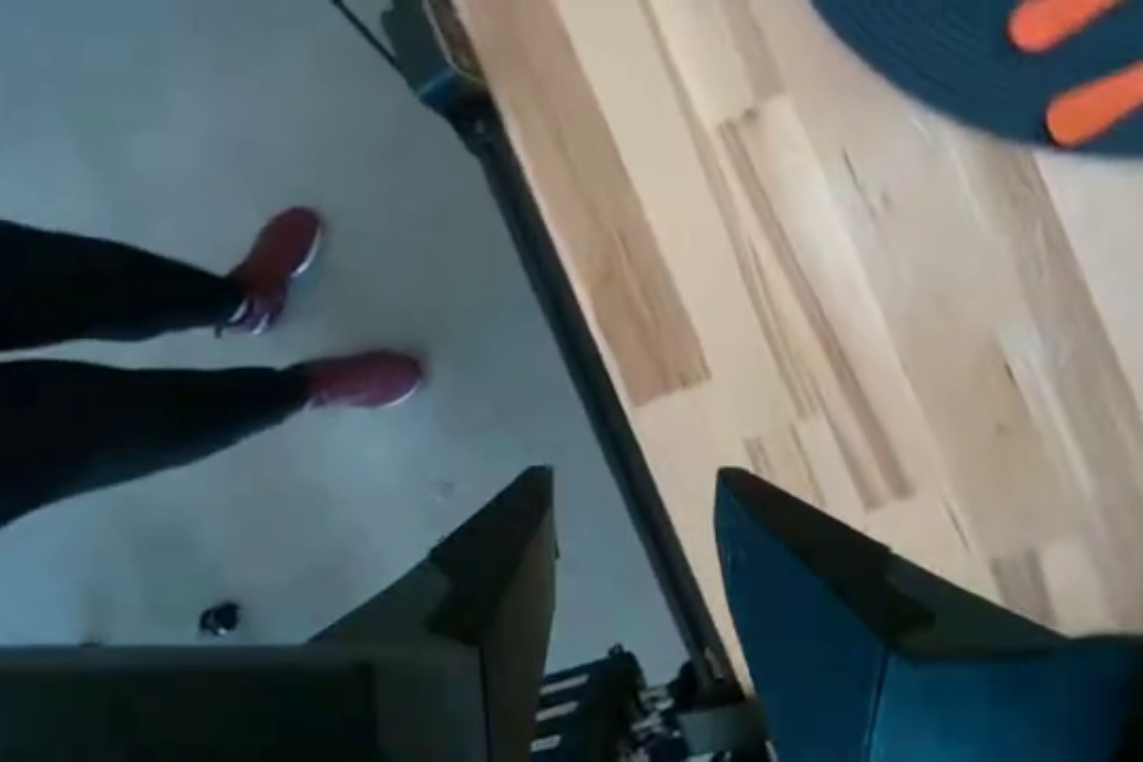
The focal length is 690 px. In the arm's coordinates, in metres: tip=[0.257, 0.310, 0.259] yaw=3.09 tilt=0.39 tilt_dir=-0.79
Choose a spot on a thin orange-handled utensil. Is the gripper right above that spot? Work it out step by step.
Thin orange-handled utensil: at (1084, 113)
Going straight down, the gripper lands at: (744, 371)
Offset right in the picture ≈ 0.148 m
Offset up in the picture ≈ 0.121 m
Picture right, in the arm's axes = (cos(yaw), sin(yaw)) = (cos(3.09), sin(3.09)) = (-0.999, 0.052)
Picture up, in the arm's axes = (-sin(yaw), cos(yaw)) = (-0.052, -0.999)
Move = offset right · picture right + offset up · picture up = 0.148 · (-0.999, 0.052) + 0.121 · (-0.052, -0.999) = (-0.154, -0.113) m
Target = tip + move = (0.257, 0.310) + (-0.154, -0.113) = (0.103, 0.197) m
Distance to move = √((-0.154)² + (-0.113)²) = 0.191 m
Lined up (within 0.02 m)? 0.191 ≥ 0.02, so no
